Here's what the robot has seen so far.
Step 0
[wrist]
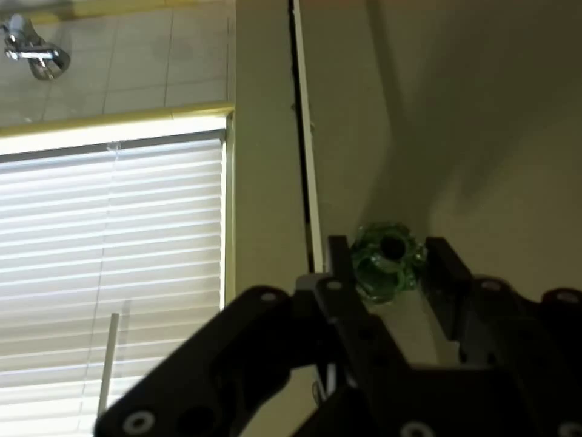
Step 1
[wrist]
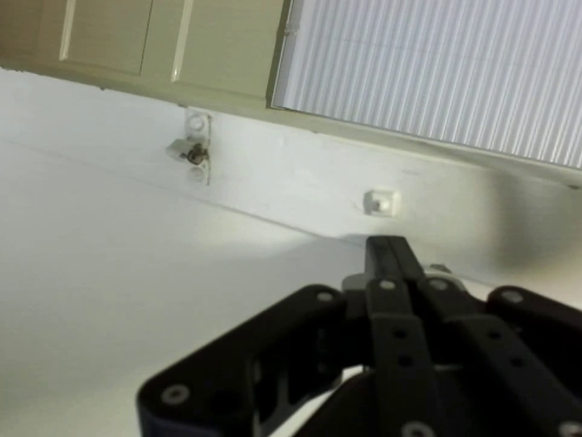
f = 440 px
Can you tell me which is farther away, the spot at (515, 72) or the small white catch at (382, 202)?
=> The farther one is the spot at (515, 72).
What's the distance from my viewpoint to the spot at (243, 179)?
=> Estimated at 185 millimeters.
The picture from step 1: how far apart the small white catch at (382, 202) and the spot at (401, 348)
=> I get 80 millimeters.
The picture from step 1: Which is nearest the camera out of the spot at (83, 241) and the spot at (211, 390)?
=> The spot at (211, 390), by the look of it.
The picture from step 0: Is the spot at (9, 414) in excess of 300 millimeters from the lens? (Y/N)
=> Y
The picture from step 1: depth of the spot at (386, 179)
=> 163 millimeters, roughly.
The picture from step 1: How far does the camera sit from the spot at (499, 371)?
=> 84 millimeters from the camera.
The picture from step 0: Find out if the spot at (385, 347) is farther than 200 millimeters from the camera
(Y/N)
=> N
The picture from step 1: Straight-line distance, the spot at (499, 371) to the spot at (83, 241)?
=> Approximately 208 millimeters.
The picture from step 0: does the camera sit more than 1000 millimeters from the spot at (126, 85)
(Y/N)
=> N
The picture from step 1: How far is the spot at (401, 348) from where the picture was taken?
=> 92 millimeters, roughly.
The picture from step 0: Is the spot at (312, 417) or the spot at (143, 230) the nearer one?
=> The spot at (312, 417) sits closer.
